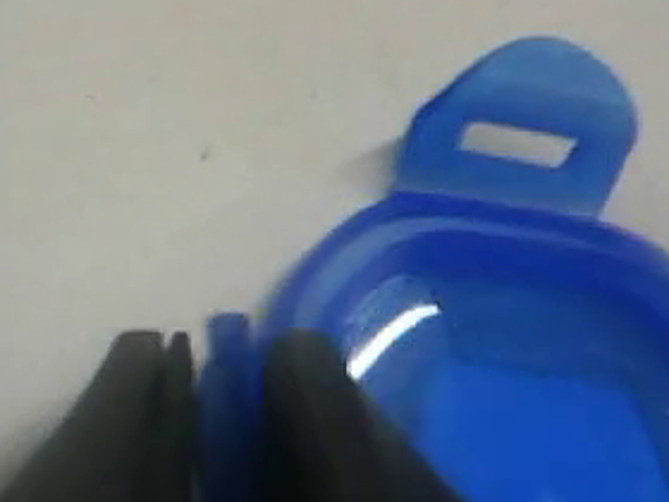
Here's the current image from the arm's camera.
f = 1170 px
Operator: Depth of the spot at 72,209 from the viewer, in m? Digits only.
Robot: 0.142
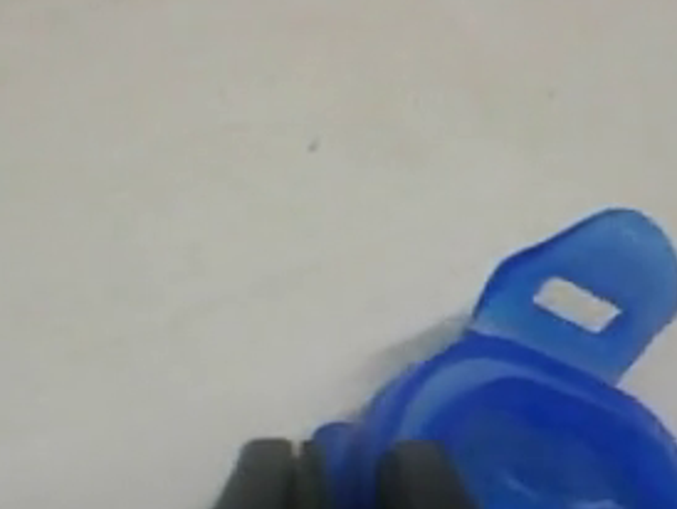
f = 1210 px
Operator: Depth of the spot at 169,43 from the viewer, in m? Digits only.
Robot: 0.193
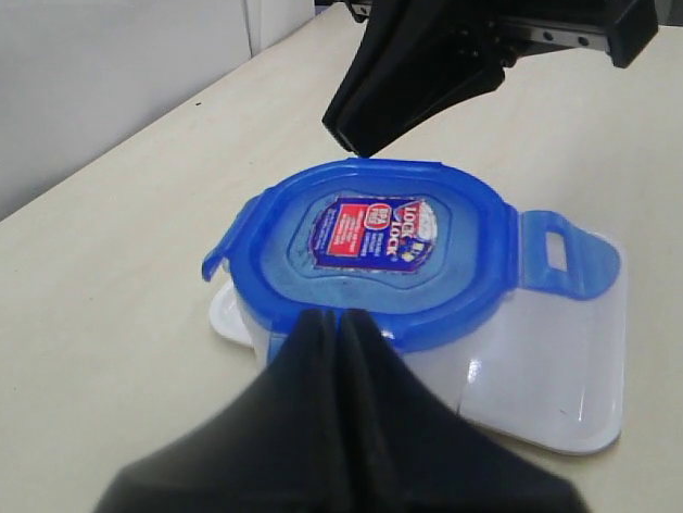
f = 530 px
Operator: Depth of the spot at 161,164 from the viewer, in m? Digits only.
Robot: 0.550
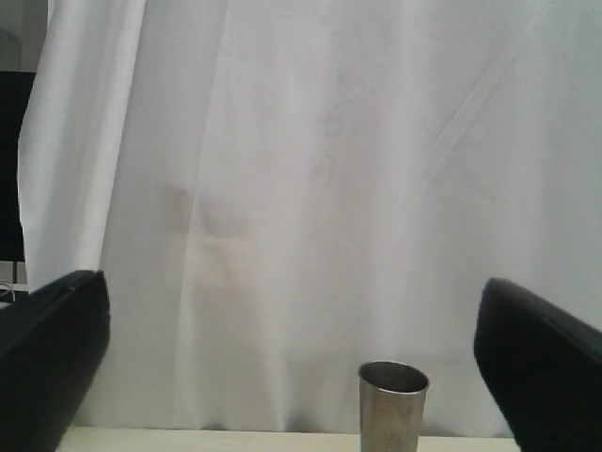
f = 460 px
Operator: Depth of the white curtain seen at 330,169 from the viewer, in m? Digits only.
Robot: 0.679
